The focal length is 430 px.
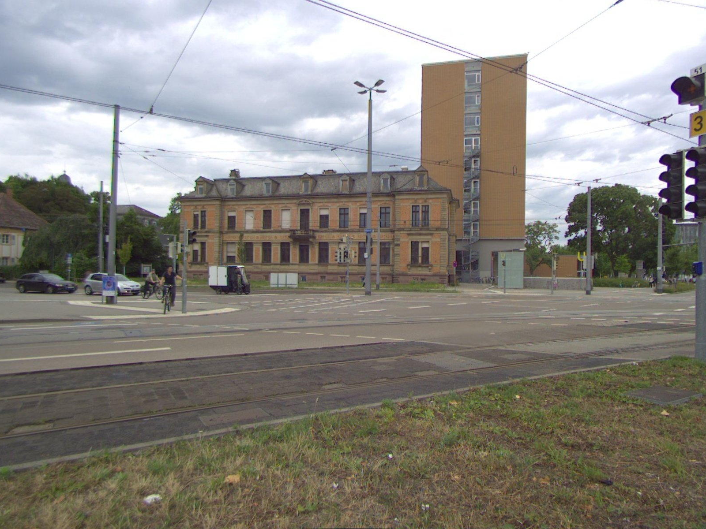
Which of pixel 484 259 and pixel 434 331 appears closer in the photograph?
pixel 434 331

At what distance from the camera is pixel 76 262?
56.6 meters

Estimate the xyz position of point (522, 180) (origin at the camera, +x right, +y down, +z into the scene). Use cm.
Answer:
(2913, -1393, 7456)

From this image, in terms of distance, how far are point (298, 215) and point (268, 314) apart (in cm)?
4189

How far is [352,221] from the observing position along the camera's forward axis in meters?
53.8

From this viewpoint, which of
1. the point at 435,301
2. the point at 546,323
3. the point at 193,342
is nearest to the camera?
the point at 193,342

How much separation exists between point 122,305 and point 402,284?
92.8 ft

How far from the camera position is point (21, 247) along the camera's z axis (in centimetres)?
5785

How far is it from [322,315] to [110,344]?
292 inches

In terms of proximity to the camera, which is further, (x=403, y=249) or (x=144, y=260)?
(x=144, y=260)

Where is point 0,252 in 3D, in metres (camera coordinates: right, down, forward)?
(-50.11, -1.65, 61.84)

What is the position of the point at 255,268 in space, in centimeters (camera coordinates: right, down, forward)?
(-1278, 48, 5702)

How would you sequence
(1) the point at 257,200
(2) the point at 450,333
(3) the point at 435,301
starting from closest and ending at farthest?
(2) the point at 450,333 < (3) the point at 435,301 < (1) the point at 257,200

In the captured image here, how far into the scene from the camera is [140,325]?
11.9m

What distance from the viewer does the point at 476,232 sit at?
76.1 m

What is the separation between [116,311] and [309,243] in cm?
3972

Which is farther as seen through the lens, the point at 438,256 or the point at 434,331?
the point at 438,256

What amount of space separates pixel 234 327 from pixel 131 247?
58.2m

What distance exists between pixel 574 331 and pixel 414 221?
133 ft

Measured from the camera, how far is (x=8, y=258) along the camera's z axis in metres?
63.0

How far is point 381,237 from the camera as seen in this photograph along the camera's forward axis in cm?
5302

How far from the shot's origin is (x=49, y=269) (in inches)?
2261

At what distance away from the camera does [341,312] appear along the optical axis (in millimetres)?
15890
